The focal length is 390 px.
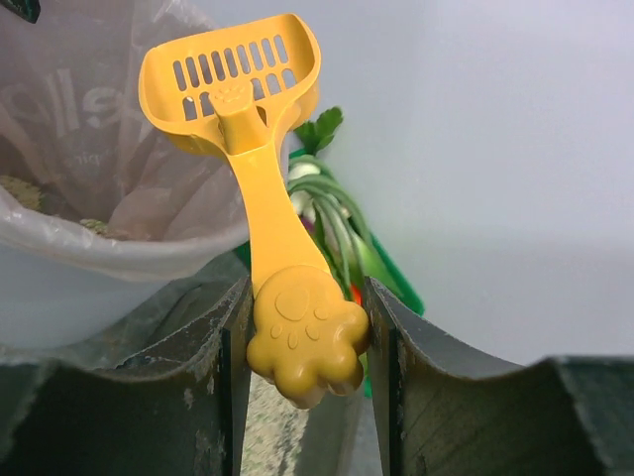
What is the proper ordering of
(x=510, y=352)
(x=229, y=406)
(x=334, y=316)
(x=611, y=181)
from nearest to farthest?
(x=229, y=406)
(x=334, y=316)
(x=611, y=181)
(x=510, y=352)

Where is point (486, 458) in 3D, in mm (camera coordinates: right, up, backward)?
(24, -31, -54)

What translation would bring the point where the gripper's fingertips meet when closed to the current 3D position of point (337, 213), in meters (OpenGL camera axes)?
(0.037, 0.058, -0.466)

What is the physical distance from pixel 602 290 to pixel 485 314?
0.17 meters

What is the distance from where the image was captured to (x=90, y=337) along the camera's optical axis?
0.40 meters

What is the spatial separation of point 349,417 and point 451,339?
1.324 ft

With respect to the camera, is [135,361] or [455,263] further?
[455,263]

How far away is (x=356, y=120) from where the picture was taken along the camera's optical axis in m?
0.64

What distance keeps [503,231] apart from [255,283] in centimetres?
56.0

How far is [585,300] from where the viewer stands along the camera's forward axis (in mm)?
575

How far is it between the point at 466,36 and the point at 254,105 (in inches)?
18.95

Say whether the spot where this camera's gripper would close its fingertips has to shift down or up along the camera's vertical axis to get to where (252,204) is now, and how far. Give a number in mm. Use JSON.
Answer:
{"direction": "up", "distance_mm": 31}

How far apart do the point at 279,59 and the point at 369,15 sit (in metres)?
0.40

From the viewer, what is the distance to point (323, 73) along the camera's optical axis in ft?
2.10

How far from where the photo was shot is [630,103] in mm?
462

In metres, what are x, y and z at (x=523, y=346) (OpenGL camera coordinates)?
(0.355, -0.184, -0.654)

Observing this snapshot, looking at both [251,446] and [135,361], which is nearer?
[135,361]

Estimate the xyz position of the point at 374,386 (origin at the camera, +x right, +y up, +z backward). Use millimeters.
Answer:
(19, -46, -122)

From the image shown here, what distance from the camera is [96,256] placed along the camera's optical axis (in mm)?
186

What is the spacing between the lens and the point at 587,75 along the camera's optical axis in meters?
0.47

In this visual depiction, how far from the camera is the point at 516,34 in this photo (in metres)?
0.49

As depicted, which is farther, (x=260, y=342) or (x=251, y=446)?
(x=251, y=446)

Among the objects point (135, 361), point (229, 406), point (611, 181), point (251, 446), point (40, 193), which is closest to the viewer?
point (135, 361)

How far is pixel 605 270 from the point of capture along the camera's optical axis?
21.52 inches

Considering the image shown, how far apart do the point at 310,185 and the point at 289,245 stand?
0.48 meters

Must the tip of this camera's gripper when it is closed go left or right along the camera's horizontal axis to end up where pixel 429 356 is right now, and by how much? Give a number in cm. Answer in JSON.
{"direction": "right", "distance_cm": 2.5}

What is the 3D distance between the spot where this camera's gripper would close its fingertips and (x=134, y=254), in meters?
0.10
